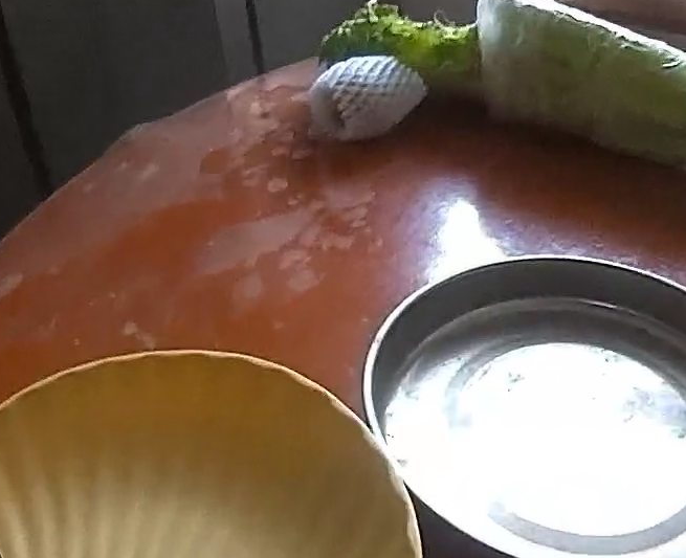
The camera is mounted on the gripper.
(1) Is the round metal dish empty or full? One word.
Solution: Empty
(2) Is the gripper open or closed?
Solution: No gripper is visible in the photo, so its state can't be told.
(3) Is the steel plate near (580, 414) in front of pixel (655, 221), as seen from the camera?
Solution: yes
(4) What's the 3D distance pixel (654, 405) to the yellow shell-shaped plate near (161, 529), in inches?
Solution: 6.4in
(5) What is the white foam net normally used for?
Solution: It is normally used to cushion fruit and protect it from bruising.
(6) What depth would a depth sensor at the camera report for pixel (483, 83), in inches?
Solution: 15.0in
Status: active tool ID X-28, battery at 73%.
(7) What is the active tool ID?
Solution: X-28
